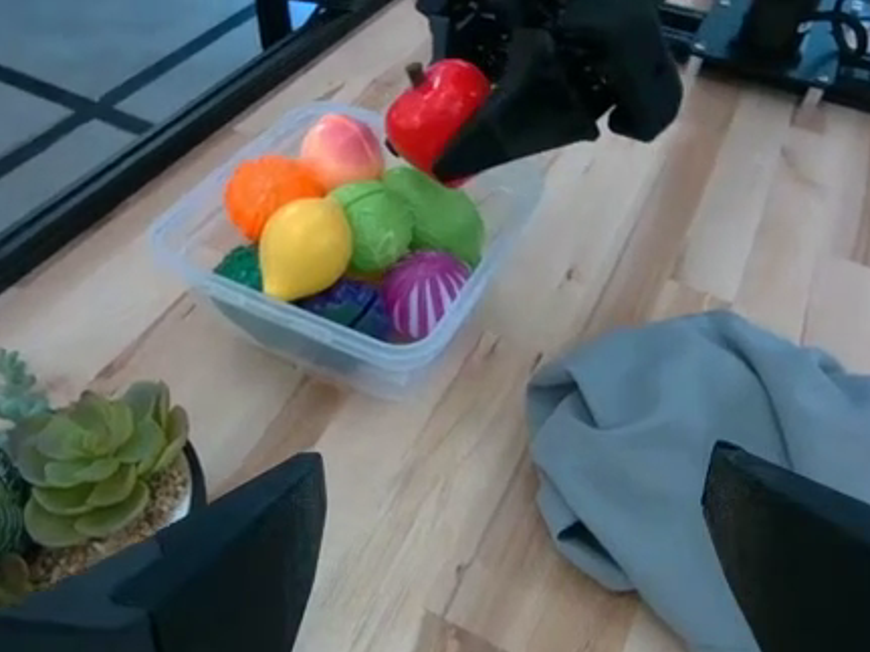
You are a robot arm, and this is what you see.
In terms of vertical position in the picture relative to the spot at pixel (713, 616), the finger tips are further up.
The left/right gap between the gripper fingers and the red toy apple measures 1.7cm left.
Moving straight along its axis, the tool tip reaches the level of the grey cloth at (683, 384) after 19.1cm.
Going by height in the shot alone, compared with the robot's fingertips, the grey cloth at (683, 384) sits higher.
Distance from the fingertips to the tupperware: 19.8cm.
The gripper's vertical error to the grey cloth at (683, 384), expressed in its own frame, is 5.9cm down.
